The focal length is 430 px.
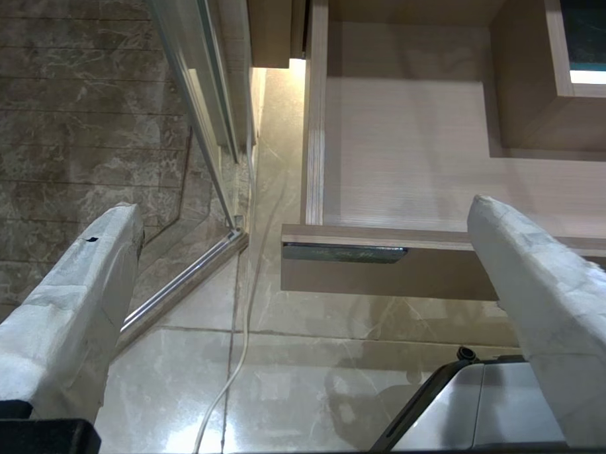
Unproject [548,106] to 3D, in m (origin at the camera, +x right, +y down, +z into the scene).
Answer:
(0.250, -0.123, 0.461)

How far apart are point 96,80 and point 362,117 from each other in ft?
1.791

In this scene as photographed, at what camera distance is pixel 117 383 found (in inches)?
25.24

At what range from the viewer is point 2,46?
808 millimetres

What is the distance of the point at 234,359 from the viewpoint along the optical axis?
669 mm

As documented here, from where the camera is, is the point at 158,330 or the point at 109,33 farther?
the point at 109,33

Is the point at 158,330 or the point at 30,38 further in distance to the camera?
the point at 30,38

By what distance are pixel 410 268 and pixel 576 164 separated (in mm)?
337

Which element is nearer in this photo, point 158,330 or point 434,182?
point 434,182

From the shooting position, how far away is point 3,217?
695 mm

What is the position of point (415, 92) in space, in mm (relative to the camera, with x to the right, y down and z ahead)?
(143, -173, 569)

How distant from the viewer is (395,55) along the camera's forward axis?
58.2 cm

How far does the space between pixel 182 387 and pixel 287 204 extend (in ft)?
1.131

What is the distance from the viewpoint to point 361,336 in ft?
2.285

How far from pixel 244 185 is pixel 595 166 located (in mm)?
494

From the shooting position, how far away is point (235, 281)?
70.5cm

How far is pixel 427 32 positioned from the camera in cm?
59.5

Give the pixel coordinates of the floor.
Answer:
(308, 379)
